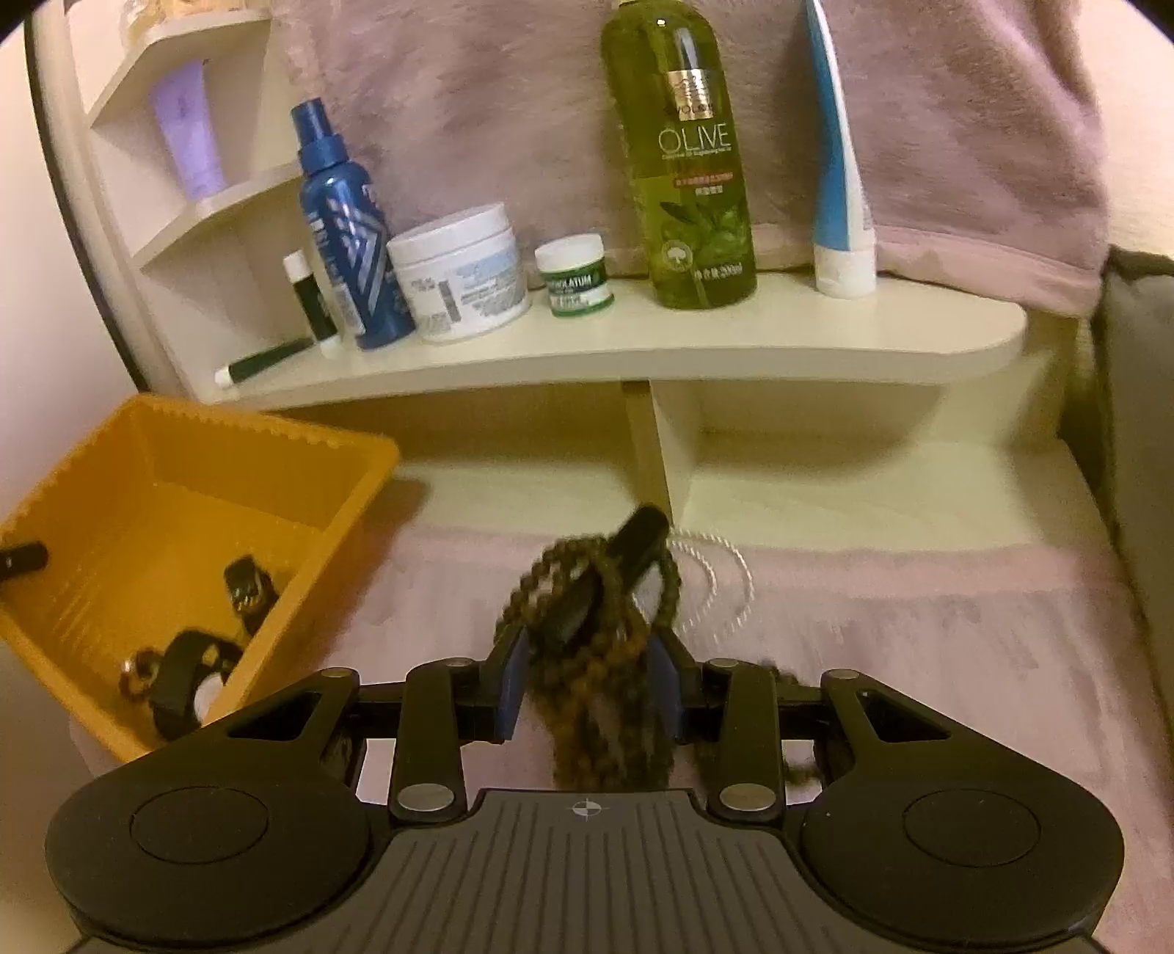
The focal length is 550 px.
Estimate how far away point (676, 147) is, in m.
0.173
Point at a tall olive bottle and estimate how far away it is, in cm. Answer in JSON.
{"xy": [690, 147], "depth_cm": 17.2}
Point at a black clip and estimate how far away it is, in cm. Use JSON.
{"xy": [639, 536], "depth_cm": 22.8}
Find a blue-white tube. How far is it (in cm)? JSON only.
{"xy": [837, 184], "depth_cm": 17.1}
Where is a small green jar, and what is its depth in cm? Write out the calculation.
Location: (580, 276)
Opposite edges: (543, 283), (606, 269)
Span in pixels = sqrt((606 - 543)**2 + (283 - 269)**2) = 65 px
True span ~ 2.9 cm
Distance = focal length * true span / span in pixels = 550 * 2.9 / 65 = 24.5 cm
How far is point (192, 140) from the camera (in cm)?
22.3
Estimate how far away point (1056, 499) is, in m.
0.209
